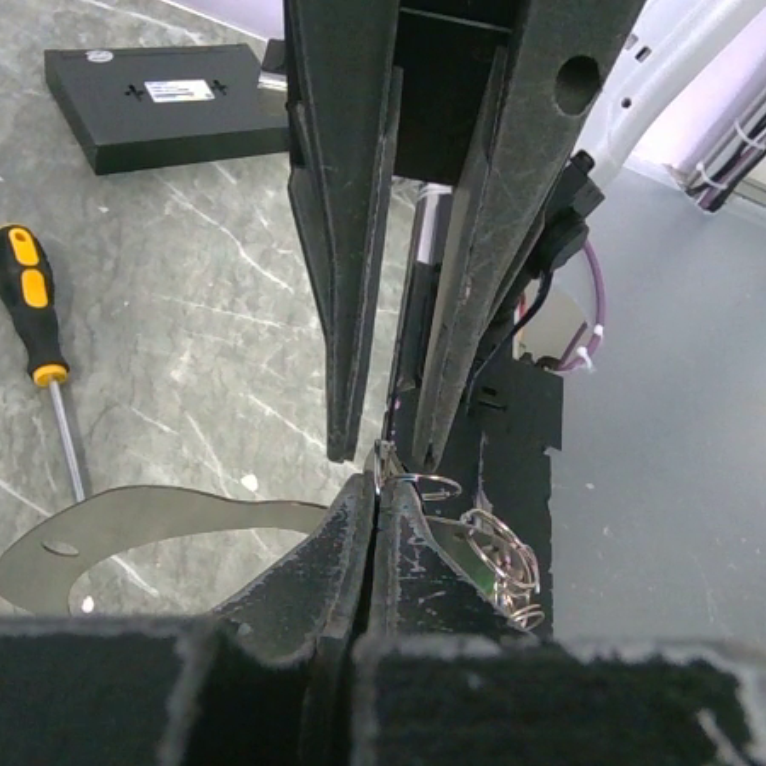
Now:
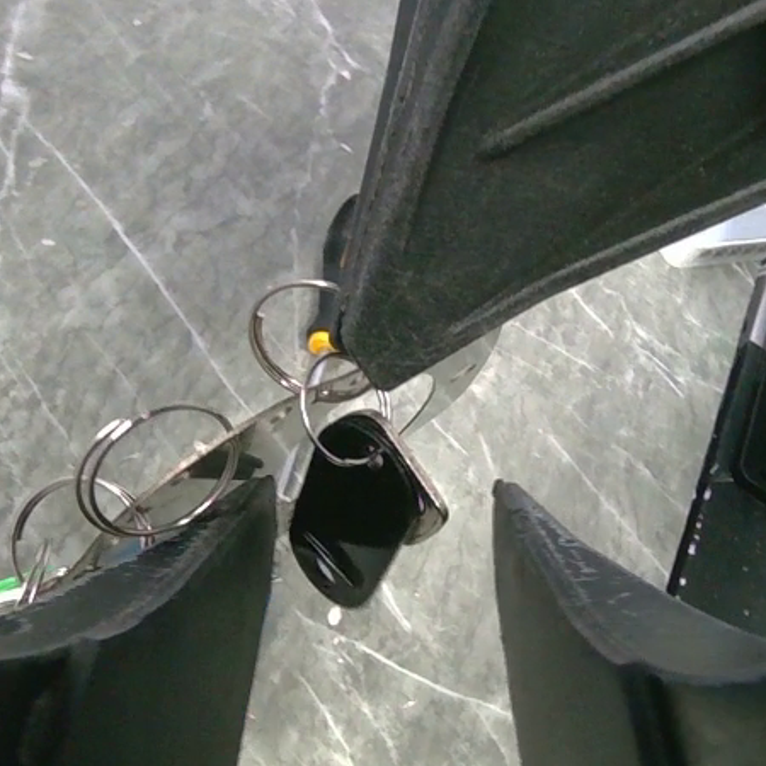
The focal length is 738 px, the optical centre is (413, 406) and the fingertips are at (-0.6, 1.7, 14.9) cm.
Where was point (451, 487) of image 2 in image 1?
[169, 466]
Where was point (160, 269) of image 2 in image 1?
out of view
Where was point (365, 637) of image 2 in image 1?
[120, 611]
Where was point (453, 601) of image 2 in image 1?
[191, 559]
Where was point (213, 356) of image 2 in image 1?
out of view
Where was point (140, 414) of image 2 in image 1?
out of view
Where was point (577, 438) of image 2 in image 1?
[276, 390]
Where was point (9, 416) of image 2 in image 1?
out of view
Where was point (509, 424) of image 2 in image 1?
[212, 396]
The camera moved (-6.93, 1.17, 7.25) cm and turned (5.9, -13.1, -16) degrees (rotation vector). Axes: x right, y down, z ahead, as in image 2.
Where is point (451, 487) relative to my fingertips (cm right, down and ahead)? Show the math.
In image 1: (169, 466)
Lens distortion: small
Without the rotation = (169, 466) rotated by (-5.9, 13.1, 16) degrees = (326, 494)
Disparity in x = 326 − 451 = -125 px
Pixels from centre = 326 − 413 = -87 px
Depth = (focal length × move right − pixels from centre × move ahead) / disparity = (738 × (-6.93) − (-87) × 7.25) / (-125) = (-5114.34 − (-630.75)) / (-125) = -4483.59 / (-125) = 35.9 cm
Right of the camera = (x − centre x) × depth / focal length = (451 − 413) × 35.9 / 738 = 1.8 cm
Down from the camera = (y − centre y) × depth / focal length = (487 − 406) × 35.9 / 738 = 3.9 cm
From the fingertips = (right, down, depth) − fingertips = (1.8, 3.9, 35.9) − (-0.6, 1.7, 14.9) = (2.4, 2.2, 21.0) cm
Would the fingertips close on that exact spot? no
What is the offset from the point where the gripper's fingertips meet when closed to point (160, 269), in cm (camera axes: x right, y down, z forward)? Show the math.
In image 1: out of view, so can't triangulate
Estimated depth ≈ 36.8 cm
Right of the camera = (x − centre x) × depth / focal length = (160 − 413) × 36.8 / 738 = -12.6 cm
Down from the camera = (y − centre y) × depth / focal length = (269 − 406) × 36.8 / 738 = -6.8 cm
From the fingertips = (right, down, depth) − fingertips = (-12.6, -6.8, 36.8) − (-0.6, 1.7, 14.9) = (-12.0, -8.5, 21.9) cm
Would the fingertips close on that exact spot? no
